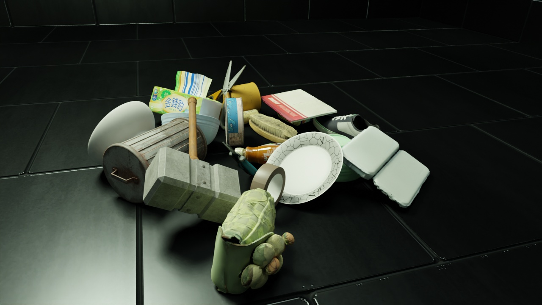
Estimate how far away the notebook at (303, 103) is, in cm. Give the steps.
Edge pixels: (261, 97), (336, 112)
Real span: about 23.0 cm
Span in the image = sqrt((336 - 261)^2 + (112 - 97)^2) = 76 px
Focal length: about 390 px
Depth = focal length * real span / span in the image = 390 * 23.0 / 76 = 118.0 cm
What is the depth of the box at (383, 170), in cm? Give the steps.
Edge pixels: (351, 138), (419, 190)
Real span: about 19.4 cm
Span in the image = sqrt((419 - 351)^2 + (190 - 138)^2) = 86 px
Depth = focal length * real span / span in the image = 390 * 19.4 / 86 = 88.0 cm
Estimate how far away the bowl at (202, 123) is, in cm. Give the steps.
Edge pixels: (161, 114), (215, 137)
Real span: about 14.9 cm
Span in the image = sqrt((215 - 161)^2 + (137 - 114)^2) = 59 px
Depth = focal length * real span / span in the image = 390 * 14.9 / 59 = 98.5 cm
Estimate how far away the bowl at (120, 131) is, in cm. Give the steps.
Edge pixels: (87, 153), (150, 109)
Real span: about 17.8 cm
Span in the image = sqrt((150 - 87)^2 + (153 - 109)^2) = 77 px
Depth = focal length * real span / span in the image = 390 * 17.8 / 77 = 90.2 cm
